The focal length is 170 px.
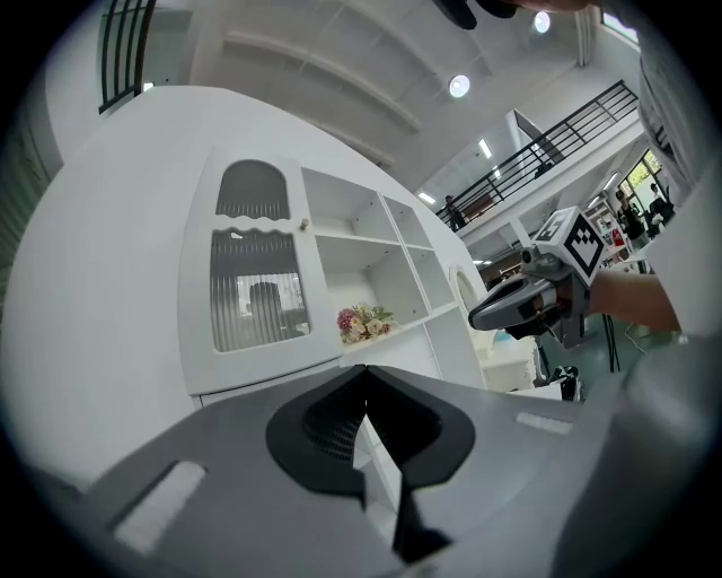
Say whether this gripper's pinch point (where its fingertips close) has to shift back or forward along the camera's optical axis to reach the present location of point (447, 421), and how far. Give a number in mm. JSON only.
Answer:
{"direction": "back", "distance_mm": 66}

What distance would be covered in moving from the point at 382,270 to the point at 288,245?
0.469m

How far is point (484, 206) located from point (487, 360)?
4202 millimetres

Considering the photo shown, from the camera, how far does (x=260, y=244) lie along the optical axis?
333mm

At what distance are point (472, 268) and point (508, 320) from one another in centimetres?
236.2

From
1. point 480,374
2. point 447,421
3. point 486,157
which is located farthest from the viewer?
point 486,157

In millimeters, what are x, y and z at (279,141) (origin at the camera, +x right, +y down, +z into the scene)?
(-544, -946, 832)

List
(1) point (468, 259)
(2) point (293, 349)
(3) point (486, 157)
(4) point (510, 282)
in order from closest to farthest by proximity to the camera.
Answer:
(4) point (510, 282)
(2) point (293, 349)
(1) point (468, 259)
(3) point (486, 157)

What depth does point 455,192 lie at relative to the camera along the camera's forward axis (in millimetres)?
4994

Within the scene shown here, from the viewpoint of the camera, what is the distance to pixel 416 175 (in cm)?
434.9

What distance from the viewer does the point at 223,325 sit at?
24.2cm

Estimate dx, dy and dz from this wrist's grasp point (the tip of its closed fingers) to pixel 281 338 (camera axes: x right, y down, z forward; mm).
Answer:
(-161, 40, 183)

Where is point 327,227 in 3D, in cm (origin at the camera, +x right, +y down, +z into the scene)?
(-17.5, -29.6, 79.9)

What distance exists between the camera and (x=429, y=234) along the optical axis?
5.132 feet

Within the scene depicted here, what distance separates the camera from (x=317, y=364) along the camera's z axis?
31.0 centimetres

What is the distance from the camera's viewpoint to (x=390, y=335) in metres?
0.440

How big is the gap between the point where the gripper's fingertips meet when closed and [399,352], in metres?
0.723

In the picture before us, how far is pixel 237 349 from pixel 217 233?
0.785 feet

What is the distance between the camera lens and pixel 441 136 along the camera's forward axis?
3.463m

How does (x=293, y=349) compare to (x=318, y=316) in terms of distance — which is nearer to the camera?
(x=293, y=349)

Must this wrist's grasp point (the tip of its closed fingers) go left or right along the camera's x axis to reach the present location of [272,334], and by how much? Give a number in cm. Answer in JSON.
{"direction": "left", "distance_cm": 17.6}

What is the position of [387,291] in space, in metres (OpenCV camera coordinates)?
(0.107, 0.018, 0.753)

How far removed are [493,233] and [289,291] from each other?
4729mm

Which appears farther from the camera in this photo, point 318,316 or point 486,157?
point 486,157

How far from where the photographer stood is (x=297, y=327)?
31.7 centimetres

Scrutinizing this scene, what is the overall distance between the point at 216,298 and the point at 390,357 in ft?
2.235
